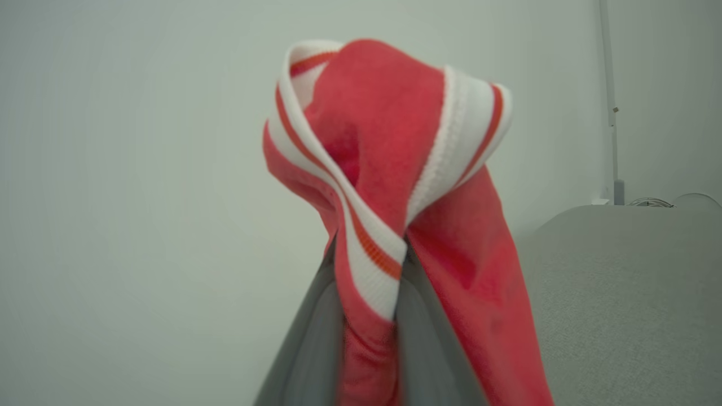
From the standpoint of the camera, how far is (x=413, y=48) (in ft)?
1.710

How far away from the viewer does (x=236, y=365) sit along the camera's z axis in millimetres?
456

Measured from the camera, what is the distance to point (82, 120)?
14.63 inches

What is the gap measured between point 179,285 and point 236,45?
0.412m

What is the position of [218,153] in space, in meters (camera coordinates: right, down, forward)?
(-0.239, -0.080, 0.466)

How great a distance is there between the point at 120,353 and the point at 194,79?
465mm

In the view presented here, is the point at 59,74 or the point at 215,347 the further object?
the point at 215,347

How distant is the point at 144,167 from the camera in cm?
41.9

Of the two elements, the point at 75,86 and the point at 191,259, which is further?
the point at 191,259

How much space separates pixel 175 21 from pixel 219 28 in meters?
0.060

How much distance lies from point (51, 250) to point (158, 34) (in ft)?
1.140

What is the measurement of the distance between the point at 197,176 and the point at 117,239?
150 millimetres

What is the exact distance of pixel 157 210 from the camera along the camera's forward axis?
0.438 meters

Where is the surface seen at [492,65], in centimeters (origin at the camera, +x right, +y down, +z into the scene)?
(27.7, -28.5, 57.6)

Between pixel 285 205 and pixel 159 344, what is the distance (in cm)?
32.8

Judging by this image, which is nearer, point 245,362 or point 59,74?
point 59,74

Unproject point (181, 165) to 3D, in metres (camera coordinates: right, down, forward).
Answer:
(-0.288, -0.058, 0.443)

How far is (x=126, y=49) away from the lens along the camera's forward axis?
37.9 cm

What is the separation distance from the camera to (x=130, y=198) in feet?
1.365

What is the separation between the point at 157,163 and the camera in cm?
42.6

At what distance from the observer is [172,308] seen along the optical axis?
475mm
